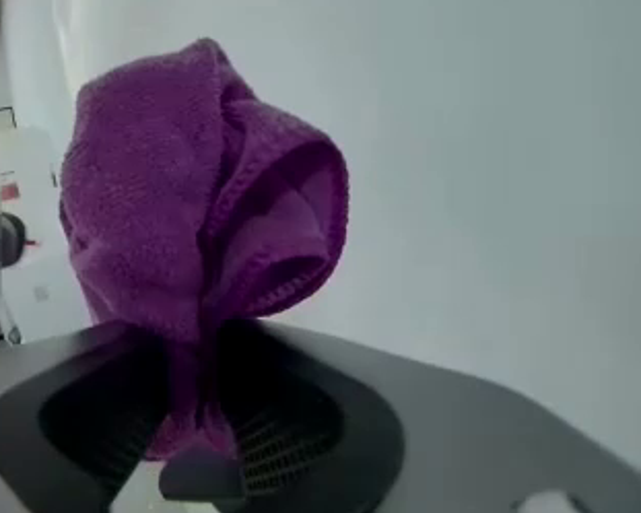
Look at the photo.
How far away does the cloth near (200, 204) sit from the point where this was shot (inches)? Reply in plain English.
That's 3.4 inches.
